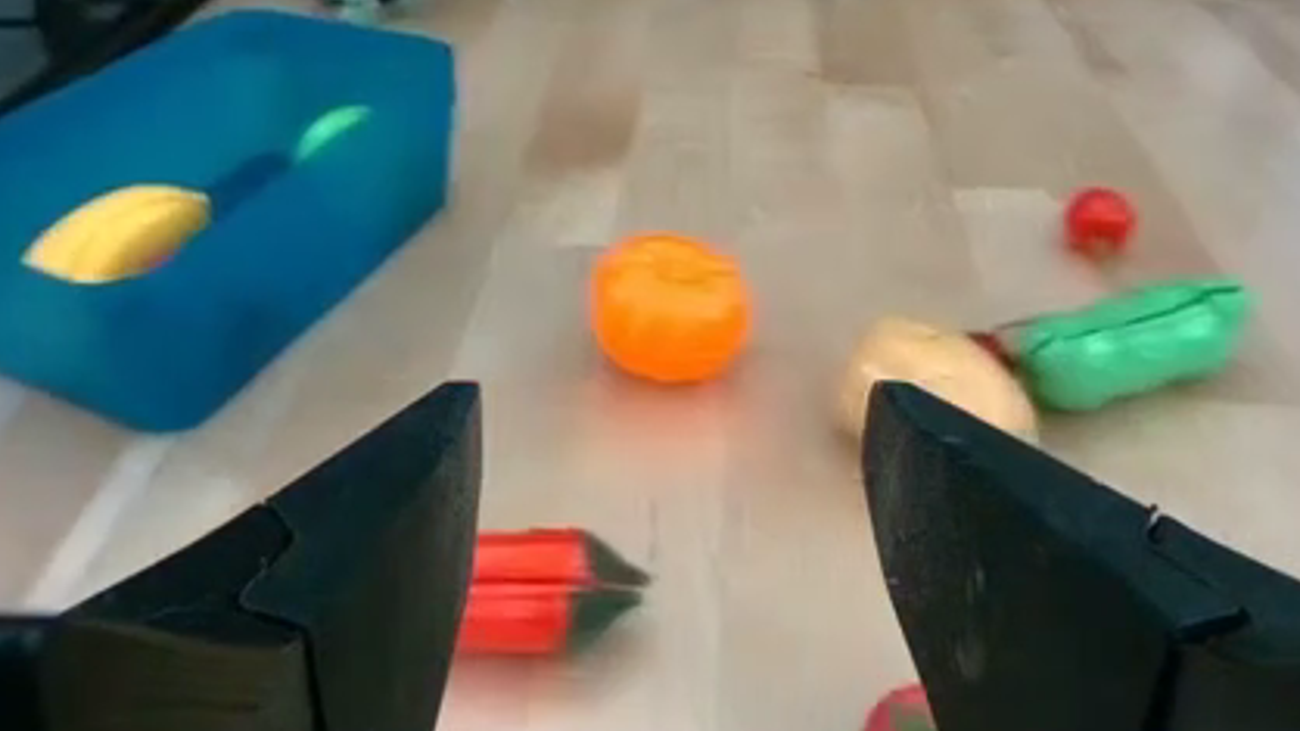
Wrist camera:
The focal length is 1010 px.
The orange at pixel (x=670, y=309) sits 0.314 m from the camera.
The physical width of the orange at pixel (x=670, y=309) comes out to 0.051 m.
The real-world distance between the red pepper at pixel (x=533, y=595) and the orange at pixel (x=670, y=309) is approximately 0.107 m.
